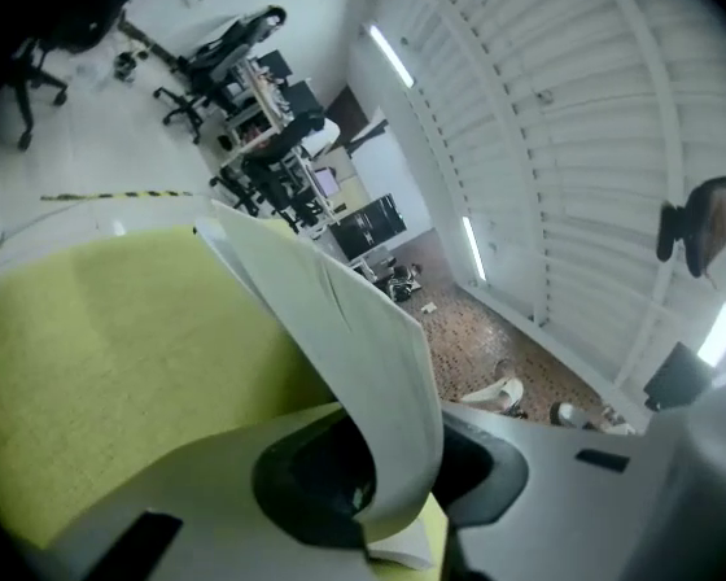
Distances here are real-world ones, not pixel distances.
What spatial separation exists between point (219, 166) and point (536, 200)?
3.353 meters

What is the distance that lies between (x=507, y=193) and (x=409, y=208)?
6031 millimetres

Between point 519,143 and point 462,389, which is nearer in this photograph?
point 519,143

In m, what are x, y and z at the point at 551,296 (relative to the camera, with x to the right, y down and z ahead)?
(2.597, 0.047, 2.022)

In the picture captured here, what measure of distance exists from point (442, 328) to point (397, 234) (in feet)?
19.259

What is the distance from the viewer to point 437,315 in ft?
12.452

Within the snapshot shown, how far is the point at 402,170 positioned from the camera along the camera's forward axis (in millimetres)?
6815

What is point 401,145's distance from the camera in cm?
324.6

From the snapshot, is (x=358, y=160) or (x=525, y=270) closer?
(x=525, y=270)

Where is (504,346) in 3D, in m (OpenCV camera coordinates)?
(2.099, 0.831, 2.413)

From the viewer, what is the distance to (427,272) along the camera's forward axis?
18.040 feet

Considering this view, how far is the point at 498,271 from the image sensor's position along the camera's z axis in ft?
10.119

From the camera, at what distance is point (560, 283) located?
1.782m

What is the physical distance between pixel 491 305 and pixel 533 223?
73.45 inches

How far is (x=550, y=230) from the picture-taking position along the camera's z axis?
163.0cm

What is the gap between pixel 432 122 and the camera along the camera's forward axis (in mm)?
2538

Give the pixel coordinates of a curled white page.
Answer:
[353,357]

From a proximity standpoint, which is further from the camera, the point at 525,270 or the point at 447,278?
the point at 447,278
